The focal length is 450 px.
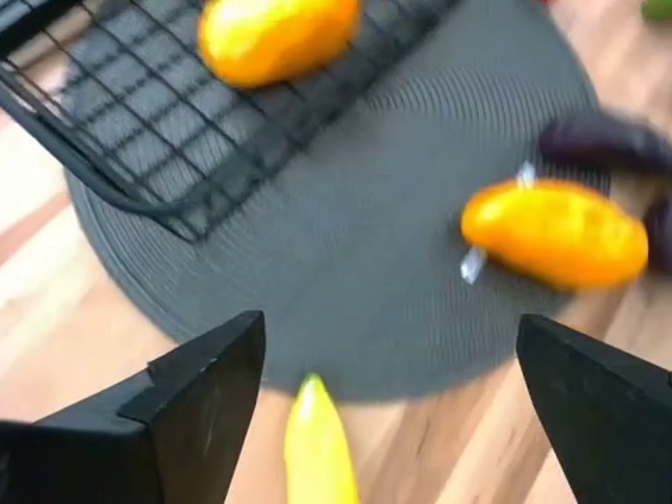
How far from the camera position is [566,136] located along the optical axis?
289 millimetres

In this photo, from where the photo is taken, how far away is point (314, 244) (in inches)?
10.84

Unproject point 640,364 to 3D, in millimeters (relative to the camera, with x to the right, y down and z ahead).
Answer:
(53, 20, 75)

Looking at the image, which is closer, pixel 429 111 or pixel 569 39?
pixel 429 111

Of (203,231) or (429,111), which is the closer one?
(203,231)

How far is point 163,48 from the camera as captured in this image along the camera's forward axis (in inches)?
11.89

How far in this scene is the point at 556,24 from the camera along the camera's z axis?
1.163 ft

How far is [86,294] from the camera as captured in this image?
25.2cm

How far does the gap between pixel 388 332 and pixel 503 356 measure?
0.238 ft

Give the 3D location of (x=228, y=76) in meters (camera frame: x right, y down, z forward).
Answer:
(-0.063, -0.103, 0.271)

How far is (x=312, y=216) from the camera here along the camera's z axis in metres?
0.280

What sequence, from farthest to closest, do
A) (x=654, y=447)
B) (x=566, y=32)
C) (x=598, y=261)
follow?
(x=566, y=32), (x=598, y=261), (x=654, y=447)

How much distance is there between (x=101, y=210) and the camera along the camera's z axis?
0.873ft

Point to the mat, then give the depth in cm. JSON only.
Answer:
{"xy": [328, 280], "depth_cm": 27.0}

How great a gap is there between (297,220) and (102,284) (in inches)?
4.47

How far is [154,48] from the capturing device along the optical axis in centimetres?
30.1

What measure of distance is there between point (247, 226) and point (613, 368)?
0.226 m

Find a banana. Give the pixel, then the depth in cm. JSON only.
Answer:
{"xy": [317, 447], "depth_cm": 22.0}

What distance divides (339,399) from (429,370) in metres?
0.055
